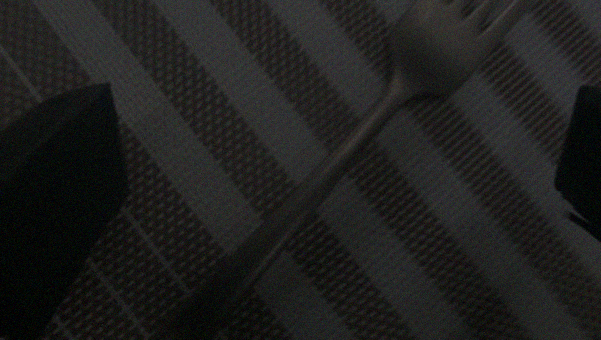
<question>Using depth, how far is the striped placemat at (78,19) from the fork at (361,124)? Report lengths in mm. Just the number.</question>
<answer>71</answer>
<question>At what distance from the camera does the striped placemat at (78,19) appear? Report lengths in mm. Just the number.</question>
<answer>105</answer>
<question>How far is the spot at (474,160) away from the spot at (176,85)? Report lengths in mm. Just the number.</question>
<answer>74</answer>
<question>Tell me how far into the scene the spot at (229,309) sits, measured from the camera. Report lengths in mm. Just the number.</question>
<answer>94</answer>
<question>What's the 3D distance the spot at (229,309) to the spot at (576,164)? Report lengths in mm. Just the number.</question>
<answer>73</answer>
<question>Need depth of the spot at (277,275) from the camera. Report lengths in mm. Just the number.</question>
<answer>105</answer>
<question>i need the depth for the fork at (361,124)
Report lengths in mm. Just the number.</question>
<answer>109</answer>
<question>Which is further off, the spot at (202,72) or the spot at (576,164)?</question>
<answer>spot at (202,72)</answer>
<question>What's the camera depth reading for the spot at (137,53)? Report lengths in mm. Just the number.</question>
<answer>106</answer>
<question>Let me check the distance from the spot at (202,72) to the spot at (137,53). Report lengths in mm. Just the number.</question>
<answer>16</answer>
